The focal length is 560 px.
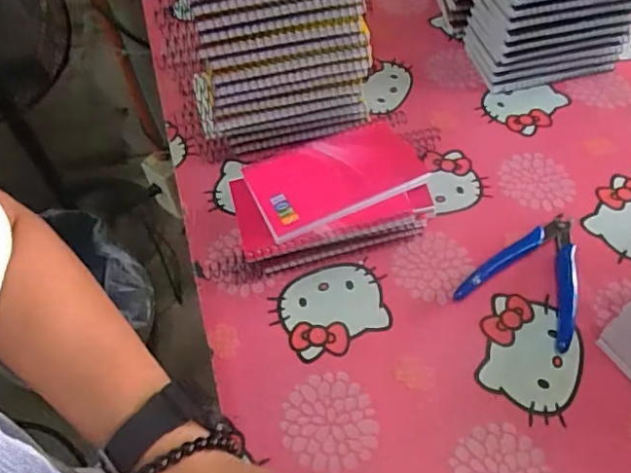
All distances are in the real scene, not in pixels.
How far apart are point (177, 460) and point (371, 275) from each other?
0.657 feet

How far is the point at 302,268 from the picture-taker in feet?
1.45

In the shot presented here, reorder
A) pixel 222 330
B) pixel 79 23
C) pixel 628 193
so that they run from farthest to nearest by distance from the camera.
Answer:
pixel 79 23 > pixel 628 193 > pixel 222 330

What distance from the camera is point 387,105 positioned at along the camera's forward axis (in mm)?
557

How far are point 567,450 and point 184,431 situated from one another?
0.766 feet

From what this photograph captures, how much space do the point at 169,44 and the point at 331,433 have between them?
1.012 feet

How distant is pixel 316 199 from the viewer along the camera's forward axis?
0.43m

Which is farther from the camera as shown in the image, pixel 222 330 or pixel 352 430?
pixel 222 330

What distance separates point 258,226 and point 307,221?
0.126 ft

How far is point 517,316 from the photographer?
40.0 cm

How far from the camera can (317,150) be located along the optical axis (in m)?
0.47

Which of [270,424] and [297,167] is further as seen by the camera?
[297,167]

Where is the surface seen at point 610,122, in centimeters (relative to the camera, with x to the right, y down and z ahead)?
(28.1, -10.9, 51.9)

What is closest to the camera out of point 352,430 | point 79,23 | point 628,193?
point 352,430

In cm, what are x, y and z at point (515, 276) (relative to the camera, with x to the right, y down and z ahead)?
(15.3, 3.1, 41.7)

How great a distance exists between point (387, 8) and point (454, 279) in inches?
15.94

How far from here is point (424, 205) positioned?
433 mm

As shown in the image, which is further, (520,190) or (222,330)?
(520,190)

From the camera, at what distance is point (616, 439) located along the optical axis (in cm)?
33.8

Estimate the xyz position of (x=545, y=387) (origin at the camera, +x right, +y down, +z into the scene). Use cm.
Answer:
(15.5, 10.2, 36.4)

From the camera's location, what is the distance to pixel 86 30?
1.63m

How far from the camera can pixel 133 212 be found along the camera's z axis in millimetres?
1607

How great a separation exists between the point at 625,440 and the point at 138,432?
11.58 inches
